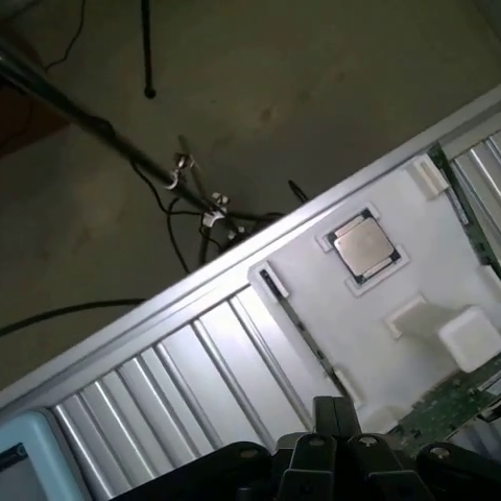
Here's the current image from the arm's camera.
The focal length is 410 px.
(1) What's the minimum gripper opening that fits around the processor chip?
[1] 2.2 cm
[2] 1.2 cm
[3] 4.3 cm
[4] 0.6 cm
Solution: 3
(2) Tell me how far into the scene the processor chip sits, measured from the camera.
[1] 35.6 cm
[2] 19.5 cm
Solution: 1
